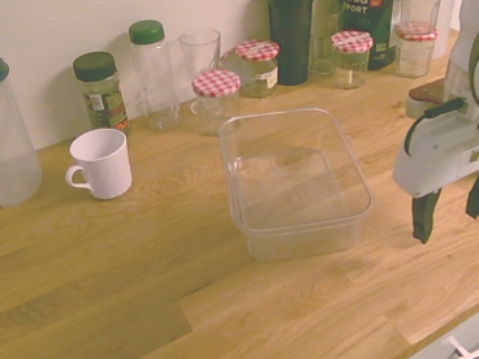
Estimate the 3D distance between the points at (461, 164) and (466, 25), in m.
0.147
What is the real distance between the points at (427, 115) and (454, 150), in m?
0.062
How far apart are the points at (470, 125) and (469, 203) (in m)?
0.175
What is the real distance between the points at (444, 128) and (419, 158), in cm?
3.7
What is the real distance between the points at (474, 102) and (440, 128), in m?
0.040
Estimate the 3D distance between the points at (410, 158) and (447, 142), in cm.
3.8
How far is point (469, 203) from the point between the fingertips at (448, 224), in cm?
4.2
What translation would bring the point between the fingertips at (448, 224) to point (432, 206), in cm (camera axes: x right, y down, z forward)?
-4.2, -2.9, -6.7
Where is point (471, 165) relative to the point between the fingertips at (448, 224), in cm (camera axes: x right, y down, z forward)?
-0.5, -7.4, -8.4
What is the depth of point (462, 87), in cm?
49.9
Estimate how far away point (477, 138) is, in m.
0.536
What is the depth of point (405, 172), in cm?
52.4
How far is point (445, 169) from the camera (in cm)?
53.1
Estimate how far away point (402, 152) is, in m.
0.522
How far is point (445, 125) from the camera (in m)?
0.504
